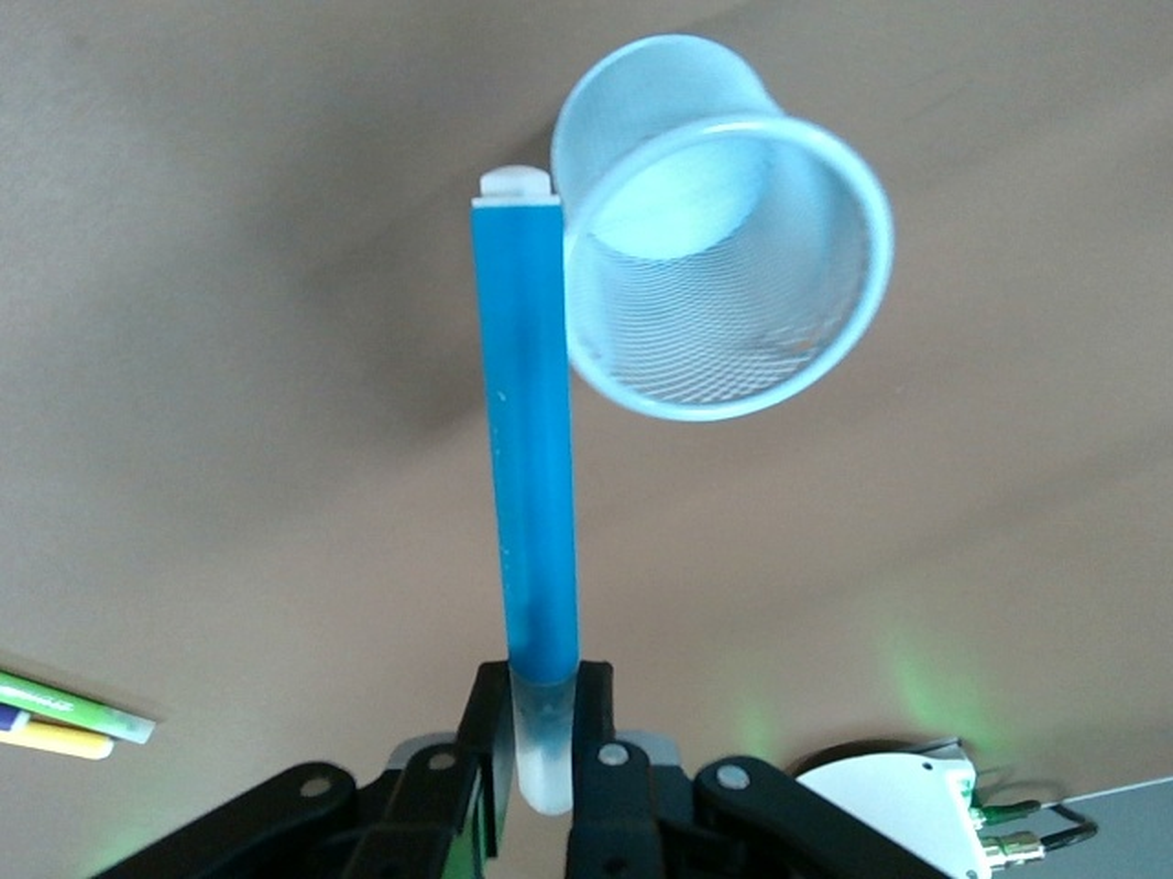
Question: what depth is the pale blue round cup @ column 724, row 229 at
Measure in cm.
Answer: In camera coordinates, the pale blue round cup @ column 724, row 229 has a depth of 27.3 cm.

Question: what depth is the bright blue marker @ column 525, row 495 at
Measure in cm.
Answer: In camera coordinates, the bright blue marker @ column 525, row 495 has a depth of 13.2 cm.

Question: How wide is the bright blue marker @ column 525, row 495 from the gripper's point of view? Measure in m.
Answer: The physical width of the bright blue marker @ column 525, row 495 comes out to 0.015 m.

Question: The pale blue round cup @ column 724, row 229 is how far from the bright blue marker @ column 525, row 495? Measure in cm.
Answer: In the real scene, the bright blue marker @ column 525, row 495 and the pale blue round cup @ column 724, row 229 are separated by 18.0 cm, point to point.

